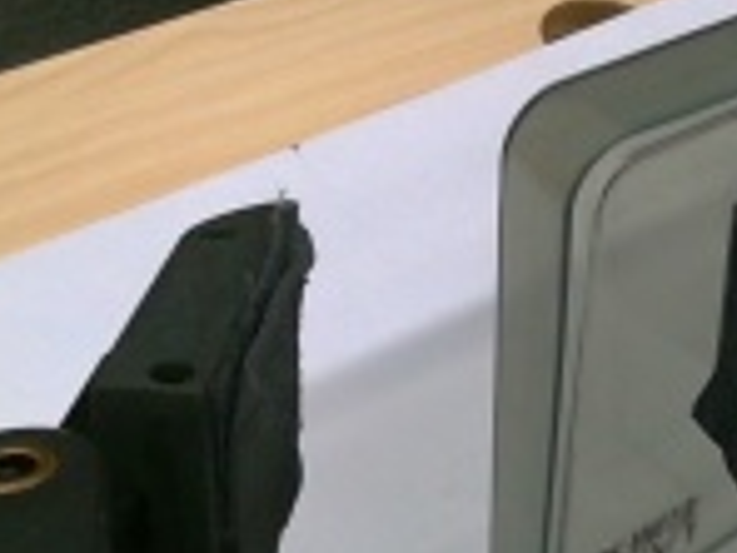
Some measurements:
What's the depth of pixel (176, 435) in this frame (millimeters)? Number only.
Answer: 78
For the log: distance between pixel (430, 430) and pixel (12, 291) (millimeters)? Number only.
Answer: 119
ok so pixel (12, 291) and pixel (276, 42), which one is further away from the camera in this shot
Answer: pixel (276, 42)
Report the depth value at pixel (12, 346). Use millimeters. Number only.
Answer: 285
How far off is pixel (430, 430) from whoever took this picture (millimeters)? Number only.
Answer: 275
